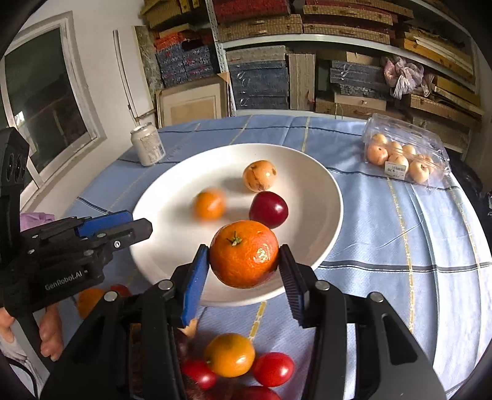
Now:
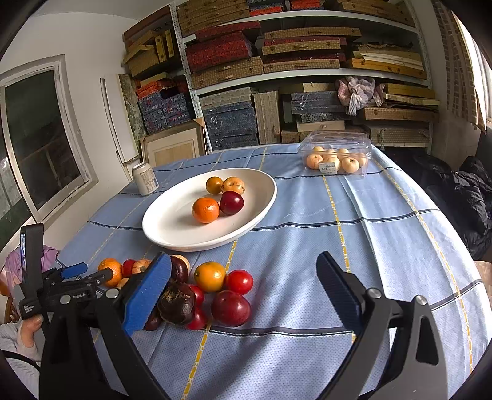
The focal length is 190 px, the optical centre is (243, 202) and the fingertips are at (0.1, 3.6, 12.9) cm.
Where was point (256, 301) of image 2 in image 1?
[291, 389]
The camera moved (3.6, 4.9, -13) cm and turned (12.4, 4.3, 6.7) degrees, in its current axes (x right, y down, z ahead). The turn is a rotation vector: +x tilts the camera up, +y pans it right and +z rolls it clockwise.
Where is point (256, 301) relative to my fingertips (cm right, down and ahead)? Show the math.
In image 1: (291, 389)
Lens distortion: too large to triangulate
Depth by eye ≈ 19.0 cm
Right of the camera ≈ 1.5 cm
Down from the camera ≈ 10.9 cm
Offset = (right, down, depth) − fingertips = (1.5, 10.9, 19.0) − (0.1, 3.6, 12.9) = (1.4, 7.3, 6.1) cm
Between the fingers? no
